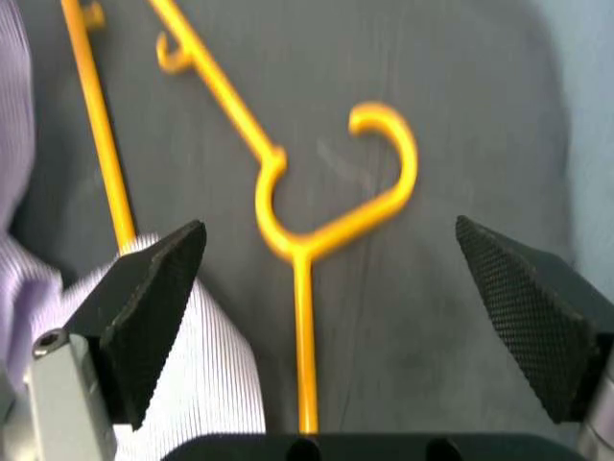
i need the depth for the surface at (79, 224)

Maybe 20.0 cm.

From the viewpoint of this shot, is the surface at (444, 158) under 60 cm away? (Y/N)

Y

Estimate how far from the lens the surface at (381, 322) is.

Maybe 21.6 cm.

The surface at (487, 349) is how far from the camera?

It's 21.9 cm away.

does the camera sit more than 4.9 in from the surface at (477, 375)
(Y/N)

Y

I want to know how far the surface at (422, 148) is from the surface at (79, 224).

Close to 25.0 cm.

